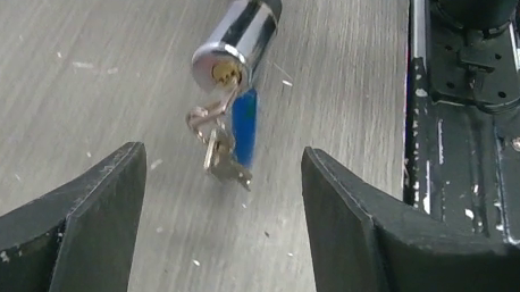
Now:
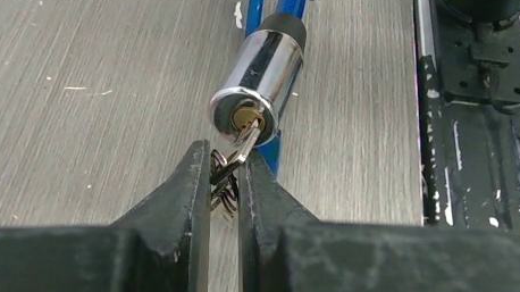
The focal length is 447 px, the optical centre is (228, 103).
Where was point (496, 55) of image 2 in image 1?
[483, 59]
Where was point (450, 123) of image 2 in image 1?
[435, 120]
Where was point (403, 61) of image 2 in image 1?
[395, 61]
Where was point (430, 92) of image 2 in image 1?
[419, 91]
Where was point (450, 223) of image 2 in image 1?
[427, 211]
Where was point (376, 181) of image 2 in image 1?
[360, 168]
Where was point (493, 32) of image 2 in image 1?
[482, 39]
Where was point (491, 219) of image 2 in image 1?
[466, 211]
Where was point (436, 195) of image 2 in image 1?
[416, 185]
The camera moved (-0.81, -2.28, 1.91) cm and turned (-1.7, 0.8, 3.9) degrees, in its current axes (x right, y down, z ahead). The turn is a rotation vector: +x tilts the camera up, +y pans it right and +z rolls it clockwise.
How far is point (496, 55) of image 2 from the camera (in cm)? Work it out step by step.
Same point in image 1: (483, 59)
Lens distortion: small
With the camera's turn undone = (483, 59) rotated by (1.7, -0.8, -3.9) degrees = (472, 29)
Shift in y = 29 - 55 = -26 px
Pixels from centre = 29 - 103 = -74 px
Depth = (focal length × move down - pixels from centre × move ahead) / shift = (447 × (-2.28) - (-74) × 1.91) / (-26) = (-1019.16 - (-141.34)) / (-26) = -877.82 / (-26) = 33.8 cm
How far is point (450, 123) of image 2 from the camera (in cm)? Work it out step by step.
Same point in image 1: (435, 120)
Lens distortion: small
With the camera's turn undone = (435, 120) rotated by (1.7, -0.8, -3.9) degrees = (428, 93)
Shift in y = 93 - 123 = -30 px
Pixels from centre = 93 - 103 = -10 px
Depth = (focal length × move down - pixels from centre × move ahead) / shift = (447 × (-2.28) - (-10) × 1.91) / (-30) = (-1019.16 - (-19.1)) / (-30) = -1000.06 / (-30) = 33.3 cm
